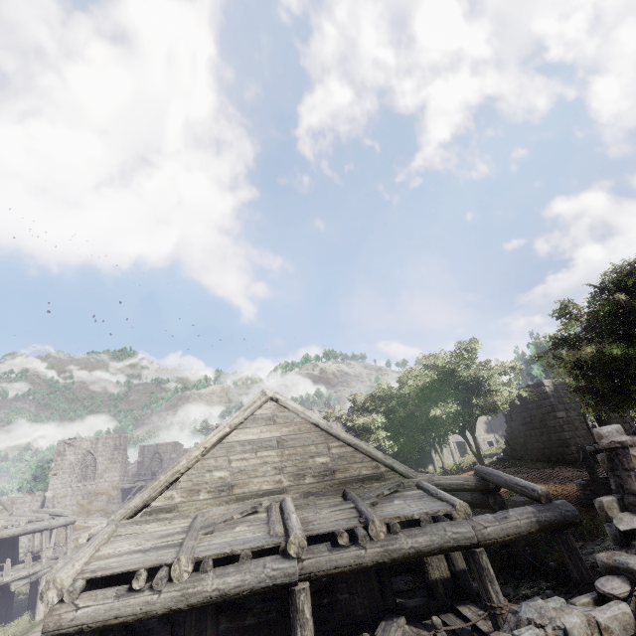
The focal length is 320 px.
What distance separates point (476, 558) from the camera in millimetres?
7184

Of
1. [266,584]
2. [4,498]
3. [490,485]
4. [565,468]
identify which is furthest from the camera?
[4,498]

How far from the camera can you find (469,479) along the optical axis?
1020 centimetres

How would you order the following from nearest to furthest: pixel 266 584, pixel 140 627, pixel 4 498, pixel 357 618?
pixel 266 584, pixel 140 627, pixel 357 618, pixel 4 498

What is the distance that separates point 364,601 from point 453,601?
2.42 m

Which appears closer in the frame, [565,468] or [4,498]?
[565,468]

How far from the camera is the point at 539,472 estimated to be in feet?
57.2

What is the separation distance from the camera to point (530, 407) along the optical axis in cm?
2236

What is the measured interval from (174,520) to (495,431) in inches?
1514

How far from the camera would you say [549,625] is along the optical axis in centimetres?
492

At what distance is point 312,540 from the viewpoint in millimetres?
8625

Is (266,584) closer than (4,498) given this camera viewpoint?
Yes

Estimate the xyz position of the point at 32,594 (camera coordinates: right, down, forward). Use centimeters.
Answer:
(-1895, 1836, 2109)

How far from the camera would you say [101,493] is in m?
31.3

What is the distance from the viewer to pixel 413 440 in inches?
918

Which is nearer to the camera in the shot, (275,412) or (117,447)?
(275,412)

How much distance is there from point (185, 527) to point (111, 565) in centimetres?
175

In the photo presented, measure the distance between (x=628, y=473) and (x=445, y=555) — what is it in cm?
503

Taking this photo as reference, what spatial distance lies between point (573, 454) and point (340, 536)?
19914 mm

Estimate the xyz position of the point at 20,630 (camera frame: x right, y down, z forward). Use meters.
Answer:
(-16.34, 17.15, 17.45)

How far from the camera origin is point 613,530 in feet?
21.0

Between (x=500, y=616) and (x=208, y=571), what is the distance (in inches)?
242

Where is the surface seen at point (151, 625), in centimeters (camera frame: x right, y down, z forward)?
(-386, 713, 738)
